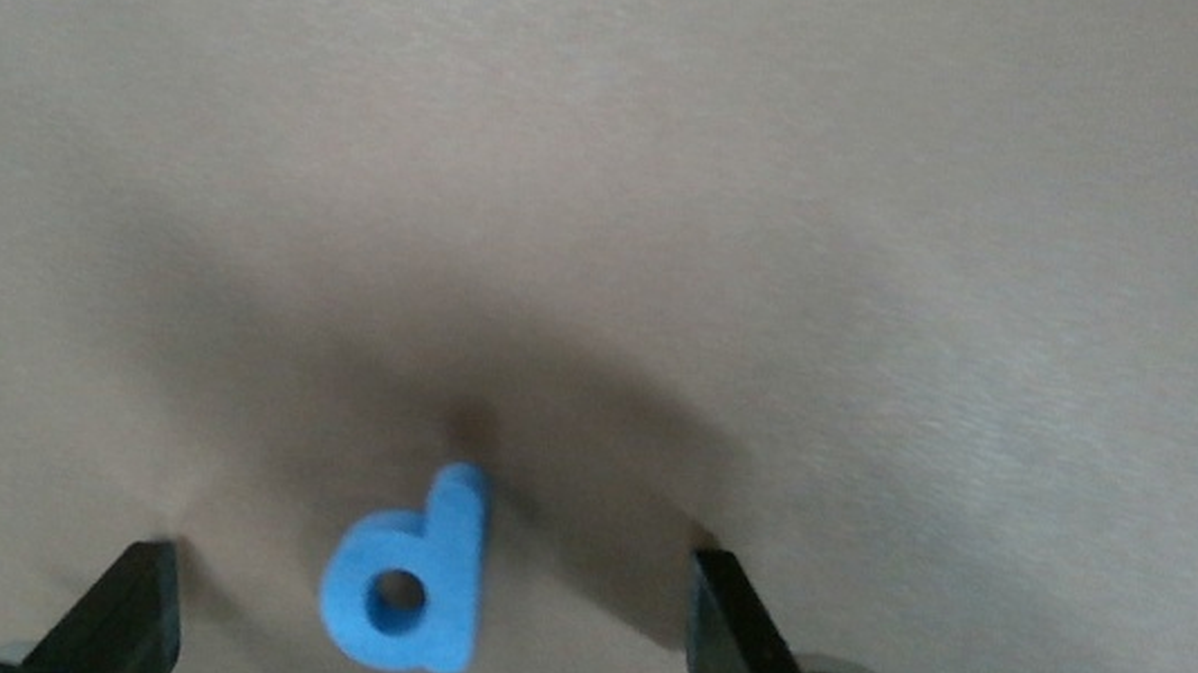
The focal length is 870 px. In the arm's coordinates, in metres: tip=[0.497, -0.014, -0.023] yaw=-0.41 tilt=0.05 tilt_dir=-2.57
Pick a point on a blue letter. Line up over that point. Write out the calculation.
Blue letter: pixel (434, 544)
Where the gripper would land: (434, 589)
Offset right in the picture: about 0.003 m
Offset up in the picture: about 0.022 m
Picture right, in the arm's axes = (cos(yaw), sin(yaw)) = (cos(-0.41), sin(-0.41)) = (0.917, -0.399)
Picture up, in the arm's axes = (-sin(yaw), cos(yaw)) = (0.399, 0.917)
Move = offset right * picture right + offset up * picture up = 0.003 * (0.917, -0.399) + 0.022 * (0.399, 0.917) = (0.012, 0.019) m
Goal = tip + move = (0.497, -0.014) + (0.012, 0.019) = (0.509, 0.005) m
Length of the move = sqrt(0.012^2 + 0.019^2) = 0.022 m
Lined up before moving (within 0.02 m)? 0.022 >= 0.02, so no
